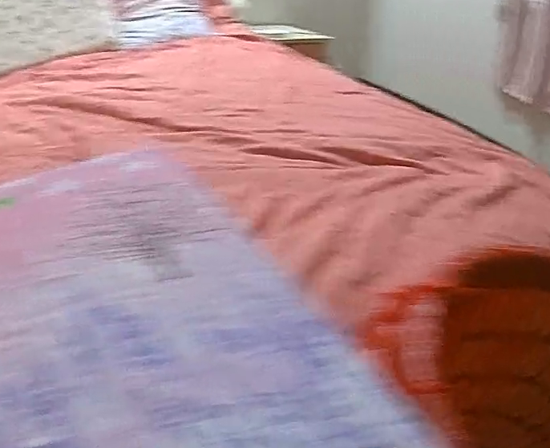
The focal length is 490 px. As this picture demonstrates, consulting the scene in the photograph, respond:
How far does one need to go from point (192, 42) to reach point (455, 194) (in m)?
1.378

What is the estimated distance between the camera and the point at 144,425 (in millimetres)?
184

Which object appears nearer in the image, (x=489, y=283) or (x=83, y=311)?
(x=83, y=311)

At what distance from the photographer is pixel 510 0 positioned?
2133mm

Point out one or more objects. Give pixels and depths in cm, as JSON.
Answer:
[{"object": "flowered pink-and-lilac tablecloth", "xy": [66, 379], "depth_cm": 20.0}]

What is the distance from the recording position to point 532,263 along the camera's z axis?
0.341m

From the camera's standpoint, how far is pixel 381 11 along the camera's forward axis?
2905 millimetres

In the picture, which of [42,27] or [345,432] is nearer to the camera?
[345,432]

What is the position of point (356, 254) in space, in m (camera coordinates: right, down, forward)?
(0.121, 0.043, 0.731)

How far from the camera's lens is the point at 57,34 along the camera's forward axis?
1.719 m

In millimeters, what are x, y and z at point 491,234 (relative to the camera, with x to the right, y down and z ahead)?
(392, 3, 839)

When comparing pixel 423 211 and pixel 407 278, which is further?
pixel 423 211

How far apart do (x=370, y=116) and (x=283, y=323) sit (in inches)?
45.79

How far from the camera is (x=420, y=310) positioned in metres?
0.273

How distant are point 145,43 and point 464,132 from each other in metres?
1.282

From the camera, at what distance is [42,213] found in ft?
1.054

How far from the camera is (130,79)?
5.064ft

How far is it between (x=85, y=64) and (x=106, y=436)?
69.89 inches
